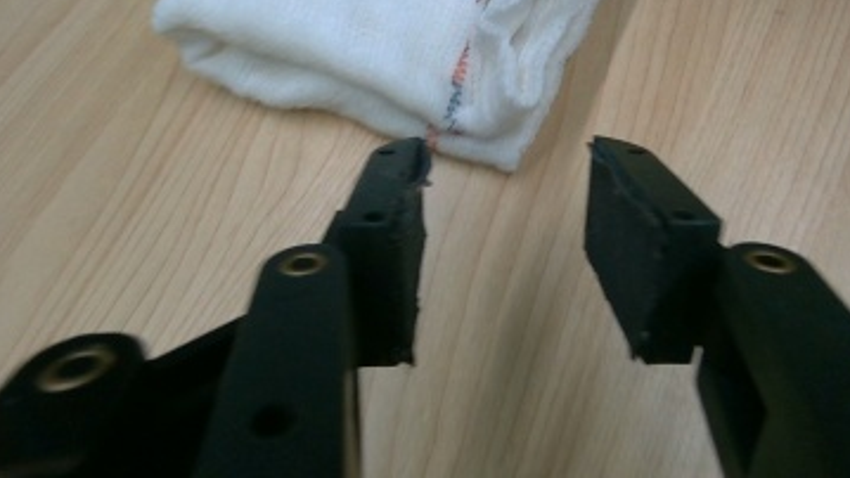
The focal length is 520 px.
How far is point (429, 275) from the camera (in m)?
0.146
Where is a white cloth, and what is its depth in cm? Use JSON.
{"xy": [394, 17], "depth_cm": 15.6}
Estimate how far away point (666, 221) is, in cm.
7.6
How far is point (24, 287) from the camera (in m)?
0.160
